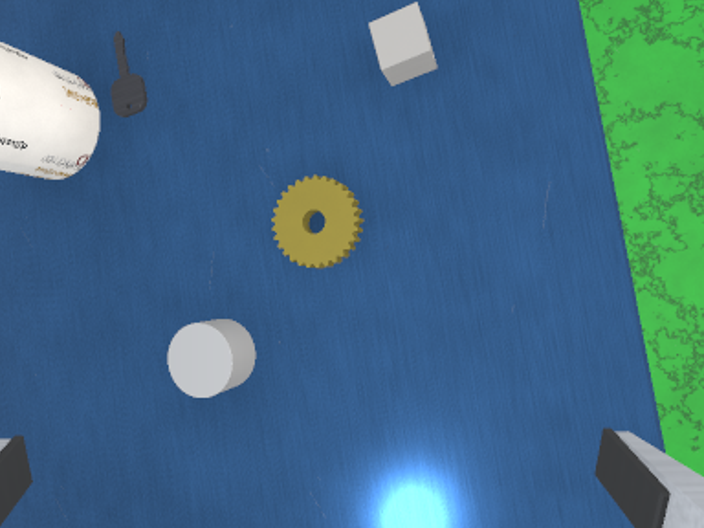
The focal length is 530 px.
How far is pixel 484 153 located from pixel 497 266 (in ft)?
0.193

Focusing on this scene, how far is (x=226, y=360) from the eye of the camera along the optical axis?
28.9 cm

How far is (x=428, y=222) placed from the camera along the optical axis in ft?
0.942

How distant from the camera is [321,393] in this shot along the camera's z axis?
11.94 inches

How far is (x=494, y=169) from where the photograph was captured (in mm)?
278

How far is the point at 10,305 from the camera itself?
1.225 feet

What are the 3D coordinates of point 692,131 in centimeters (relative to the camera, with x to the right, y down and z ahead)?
(53.5, -20.9, 87.6)

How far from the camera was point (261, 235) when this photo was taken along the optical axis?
1.034 ft

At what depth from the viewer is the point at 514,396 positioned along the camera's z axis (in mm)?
274

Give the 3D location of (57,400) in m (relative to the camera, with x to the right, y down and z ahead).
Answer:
(-0.207, 0.096, 0.360)

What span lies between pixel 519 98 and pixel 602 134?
43mm

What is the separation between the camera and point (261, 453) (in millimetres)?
314

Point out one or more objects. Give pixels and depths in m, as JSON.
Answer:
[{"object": "key", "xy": [127, 85], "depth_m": 0.341}, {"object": "gear", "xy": [301, 213], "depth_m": 0.297}, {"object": "block", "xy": [402, 44], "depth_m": 0.266}, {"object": "cylinder", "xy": [211, 356], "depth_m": 0.292}]
